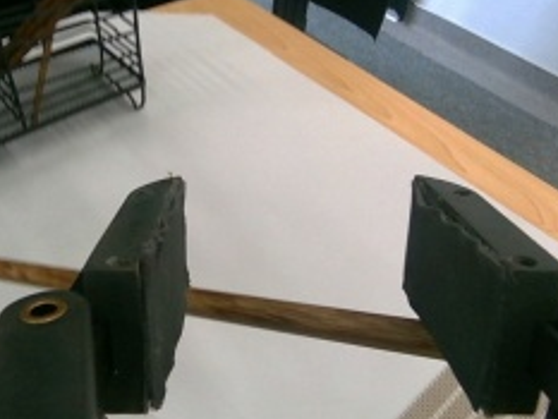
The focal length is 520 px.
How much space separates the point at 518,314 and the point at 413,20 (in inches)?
80.65

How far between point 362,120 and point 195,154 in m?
0.149

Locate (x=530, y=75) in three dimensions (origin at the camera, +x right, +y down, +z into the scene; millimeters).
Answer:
(804, -433, 1691)

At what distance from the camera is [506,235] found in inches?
3.12

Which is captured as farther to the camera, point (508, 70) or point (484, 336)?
point (508, 70)

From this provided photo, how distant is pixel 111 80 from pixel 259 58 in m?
0.143

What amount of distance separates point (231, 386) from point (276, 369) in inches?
1.04

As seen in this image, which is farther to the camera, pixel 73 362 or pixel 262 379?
pixel 262 379

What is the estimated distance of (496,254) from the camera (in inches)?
2.93

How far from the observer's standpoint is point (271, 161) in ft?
1.301

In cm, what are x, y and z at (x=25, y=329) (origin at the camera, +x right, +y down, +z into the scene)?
(-3.0, 1.4, 6.1)

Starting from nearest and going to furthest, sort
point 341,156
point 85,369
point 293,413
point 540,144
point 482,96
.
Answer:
point 85,369 → point 293,413 → point 341,156 → point 540,144 → point 482,96

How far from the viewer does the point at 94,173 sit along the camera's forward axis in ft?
1.204

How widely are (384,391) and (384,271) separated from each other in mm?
80

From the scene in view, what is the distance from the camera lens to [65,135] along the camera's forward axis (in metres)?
0.390

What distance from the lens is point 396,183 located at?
39.8cm

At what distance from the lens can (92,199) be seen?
35.0 centimetres

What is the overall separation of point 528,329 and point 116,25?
1.694 ft

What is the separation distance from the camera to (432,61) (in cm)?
180.0

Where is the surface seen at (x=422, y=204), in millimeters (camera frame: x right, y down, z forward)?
(25, -1, 93)

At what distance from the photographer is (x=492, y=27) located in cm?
172.7

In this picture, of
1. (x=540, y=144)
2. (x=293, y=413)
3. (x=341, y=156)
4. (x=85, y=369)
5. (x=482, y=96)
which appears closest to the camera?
(x=85, y=369)

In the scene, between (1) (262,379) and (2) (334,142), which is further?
(2) (334,142)
